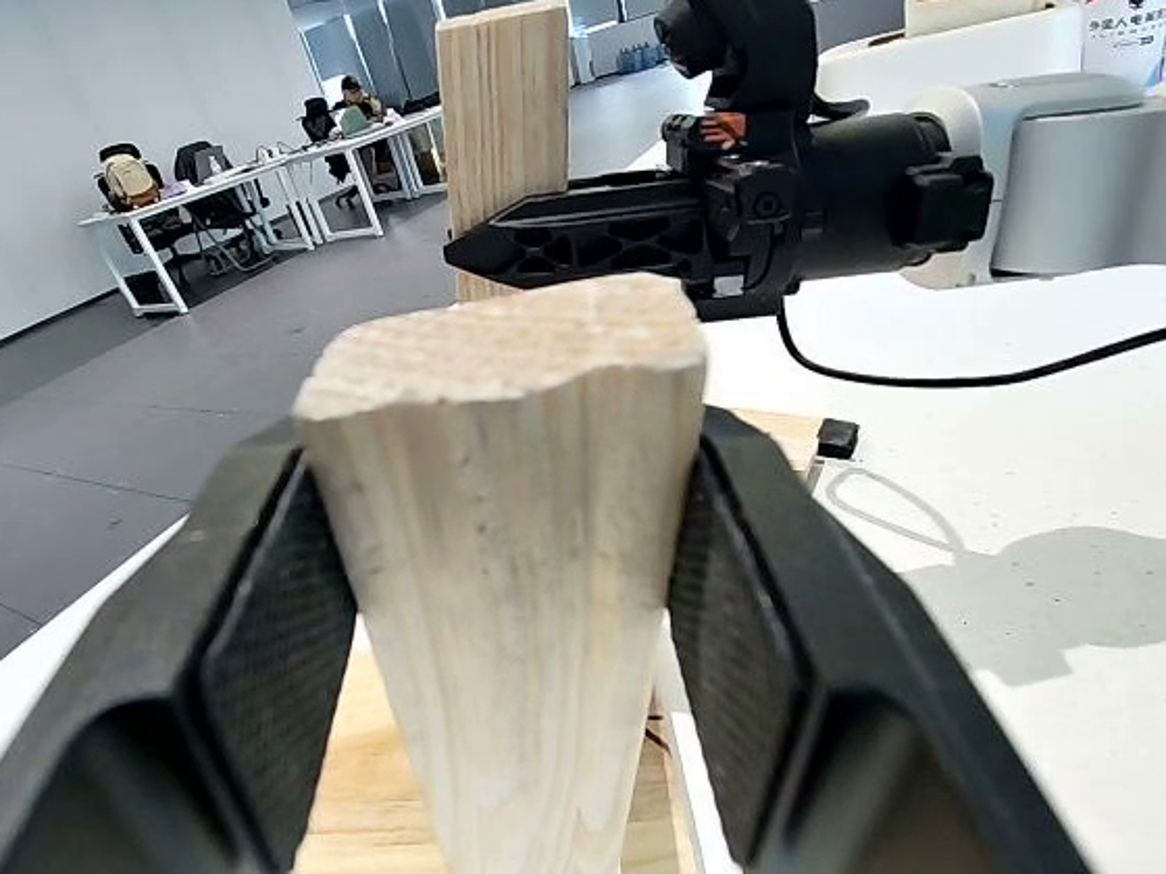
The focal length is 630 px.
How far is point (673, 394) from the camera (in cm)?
6.9
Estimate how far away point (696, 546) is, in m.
0.07
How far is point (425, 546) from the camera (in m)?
0.08
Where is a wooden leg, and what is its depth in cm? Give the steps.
Pixel: (507, 53)
Endpoints: (447, 121), (567, 112)
Span in pixels = √((567 − 447)² + (121 − 112)²) = 120 px
True span ≈ 3.5 cm
Distance from the camera = focal length × true span ÷ span in pixels = 630 × 3.5 ÷ 120 = 18.4 cm
